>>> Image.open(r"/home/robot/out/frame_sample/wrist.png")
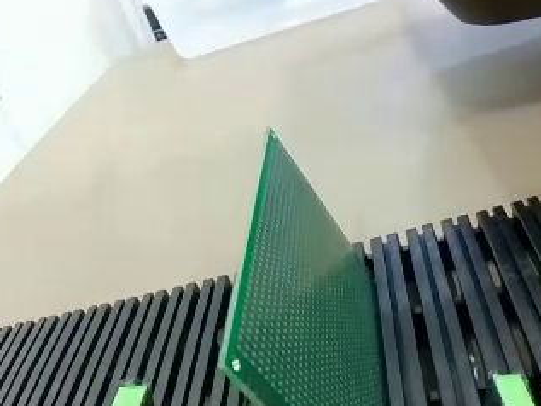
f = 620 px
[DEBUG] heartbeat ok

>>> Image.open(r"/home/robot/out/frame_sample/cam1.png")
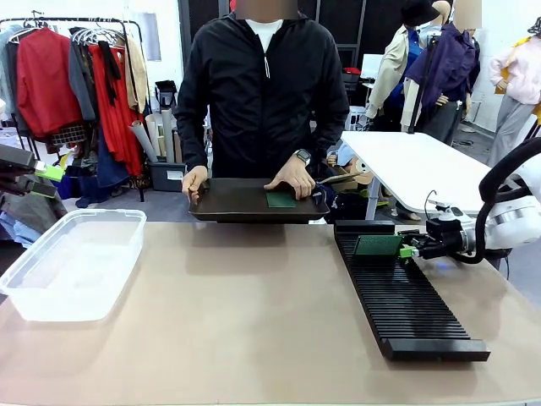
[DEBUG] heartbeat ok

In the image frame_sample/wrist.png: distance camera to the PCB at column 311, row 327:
17 centimeters
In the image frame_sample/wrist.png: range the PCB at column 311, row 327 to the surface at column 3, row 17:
207 centimeters
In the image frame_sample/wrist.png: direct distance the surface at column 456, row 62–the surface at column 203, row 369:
36 centimeters
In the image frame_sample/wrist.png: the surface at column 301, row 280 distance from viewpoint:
18 centimeters
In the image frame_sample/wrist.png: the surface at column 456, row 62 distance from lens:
48 centimeters
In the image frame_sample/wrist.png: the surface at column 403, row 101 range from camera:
45 centimeters
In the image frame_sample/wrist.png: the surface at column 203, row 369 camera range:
23 centimeters
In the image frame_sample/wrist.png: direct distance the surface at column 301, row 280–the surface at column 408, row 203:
15 centimeters
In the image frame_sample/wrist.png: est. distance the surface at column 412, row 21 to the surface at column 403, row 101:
24 centimeters
